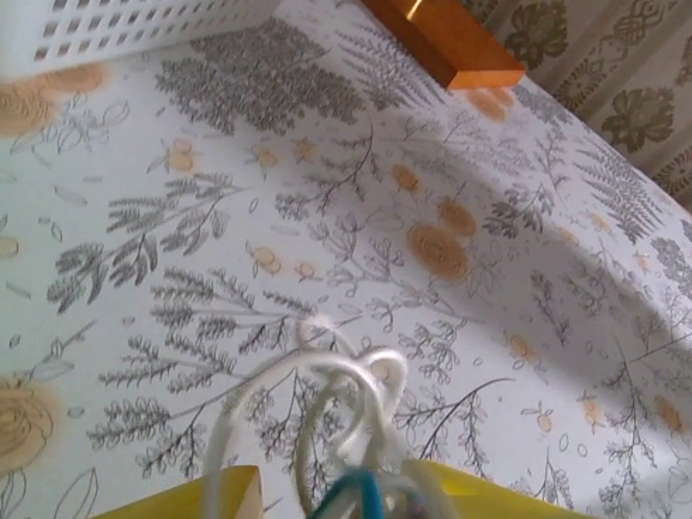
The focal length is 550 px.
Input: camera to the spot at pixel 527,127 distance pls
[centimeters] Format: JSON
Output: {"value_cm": 48.3}
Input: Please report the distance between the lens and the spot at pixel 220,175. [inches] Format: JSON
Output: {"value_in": 10.1}
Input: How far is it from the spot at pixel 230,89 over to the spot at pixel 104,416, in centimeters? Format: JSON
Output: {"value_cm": 20.1}
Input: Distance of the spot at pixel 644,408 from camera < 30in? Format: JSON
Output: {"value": true}
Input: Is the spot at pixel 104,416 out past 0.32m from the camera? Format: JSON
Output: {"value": false}
